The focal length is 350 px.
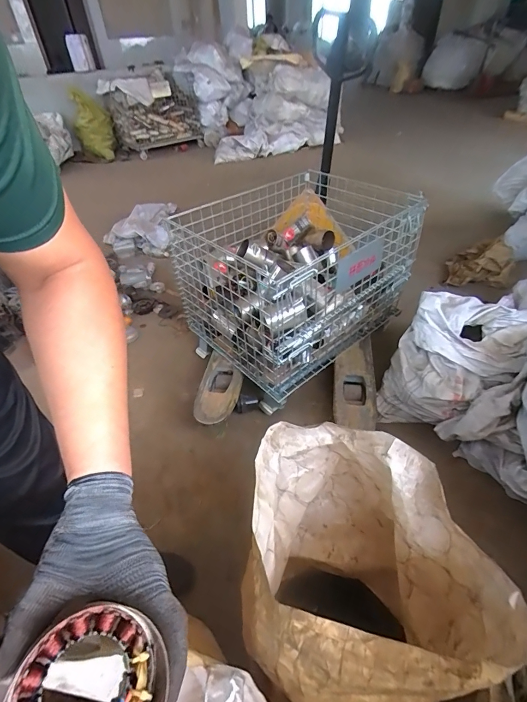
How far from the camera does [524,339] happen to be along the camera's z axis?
109.6cm

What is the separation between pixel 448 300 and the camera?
1.31 m

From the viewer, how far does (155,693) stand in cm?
23.8

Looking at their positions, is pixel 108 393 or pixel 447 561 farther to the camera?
pixel 447 561

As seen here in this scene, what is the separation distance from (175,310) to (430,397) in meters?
1.33

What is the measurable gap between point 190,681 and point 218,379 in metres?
1.05

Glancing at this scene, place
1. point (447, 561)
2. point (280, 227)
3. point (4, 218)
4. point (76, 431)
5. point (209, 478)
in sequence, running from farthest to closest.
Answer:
point (280, 227) → point (209, 478) → point (447, 561) → point (76, 431) → point (4, 218)

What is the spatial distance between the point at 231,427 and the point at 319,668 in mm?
949

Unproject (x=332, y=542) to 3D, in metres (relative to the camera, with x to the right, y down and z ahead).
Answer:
(0.148, 0.411, 0.757)

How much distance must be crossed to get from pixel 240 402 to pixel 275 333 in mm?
404

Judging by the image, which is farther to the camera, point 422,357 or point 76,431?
point 422,357

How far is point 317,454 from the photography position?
708 mm

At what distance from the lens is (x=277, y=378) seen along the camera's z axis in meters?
1.22

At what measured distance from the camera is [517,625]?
1.332 feet

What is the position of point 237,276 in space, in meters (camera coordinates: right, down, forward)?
(-0.082, -0.239, 1.126)

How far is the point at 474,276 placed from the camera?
1.86m

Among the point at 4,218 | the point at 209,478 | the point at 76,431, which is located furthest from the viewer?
the point at 209,478

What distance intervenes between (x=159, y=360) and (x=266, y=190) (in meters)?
0.89

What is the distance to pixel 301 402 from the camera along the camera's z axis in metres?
1.47

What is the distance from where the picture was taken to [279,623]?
393 millimetres

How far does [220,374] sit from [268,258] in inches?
20.09

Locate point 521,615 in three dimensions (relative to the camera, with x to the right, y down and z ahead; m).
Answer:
(0.295, 0.302, 0.404)

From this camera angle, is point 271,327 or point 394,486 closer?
point 394,486
